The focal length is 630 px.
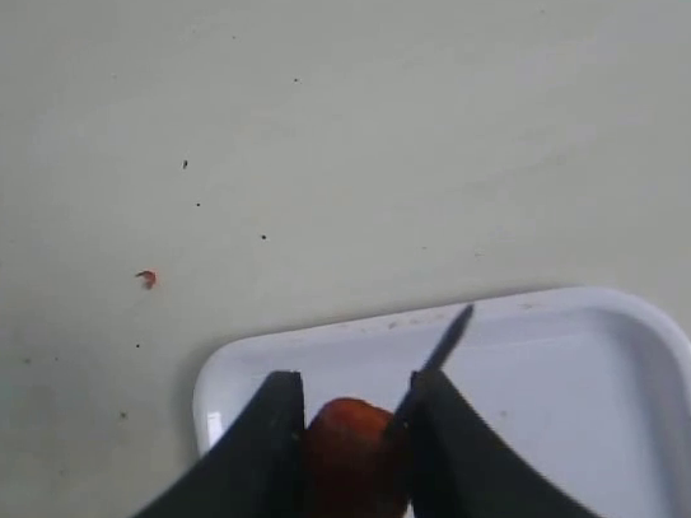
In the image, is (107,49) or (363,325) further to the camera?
(107,49)

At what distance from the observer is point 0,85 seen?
347mm

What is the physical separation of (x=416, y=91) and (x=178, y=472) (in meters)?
0.201

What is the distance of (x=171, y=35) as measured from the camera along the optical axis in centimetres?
29.1

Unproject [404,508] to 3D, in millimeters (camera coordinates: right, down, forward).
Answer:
(10, 43, 111)

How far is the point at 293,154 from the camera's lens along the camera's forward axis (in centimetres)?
26.2

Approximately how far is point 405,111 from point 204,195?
0.102 m

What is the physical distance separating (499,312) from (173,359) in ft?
0.513

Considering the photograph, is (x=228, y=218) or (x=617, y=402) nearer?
(x=617, y=402)

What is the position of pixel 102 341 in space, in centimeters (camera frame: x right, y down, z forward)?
(-12.0, 4.1, 31.4)

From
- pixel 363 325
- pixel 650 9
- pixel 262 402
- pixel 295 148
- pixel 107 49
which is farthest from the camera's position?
pixel 107 49

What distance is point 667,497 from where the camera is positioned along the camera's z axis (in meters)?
0.201

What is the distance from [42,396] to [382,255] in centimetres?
20.9

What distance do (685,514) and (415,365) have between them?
97 millimetres

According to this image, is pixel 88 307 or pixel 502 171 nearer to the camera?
pixel 502 171

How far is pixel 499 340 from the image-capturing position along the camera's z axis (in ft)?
0.732

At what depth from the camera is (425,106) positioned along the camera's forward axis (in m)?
0.235

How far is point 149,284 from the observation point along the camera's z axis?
0.983 feet

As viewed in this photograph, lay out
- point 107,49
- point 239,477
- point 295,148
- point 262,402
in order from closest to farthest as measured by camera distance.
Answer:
point 239,477 → point 262,402 → point 295,148 → point 107,49

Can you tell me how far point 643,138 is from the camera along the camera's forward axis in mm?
202

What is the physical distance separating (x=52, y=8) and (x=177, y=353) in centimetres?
19.3

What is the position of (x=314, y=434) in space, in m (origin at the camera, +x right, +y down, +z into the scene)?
(-0.005, 0.031, 0.112)

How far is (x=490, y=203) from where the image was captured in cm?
22.5
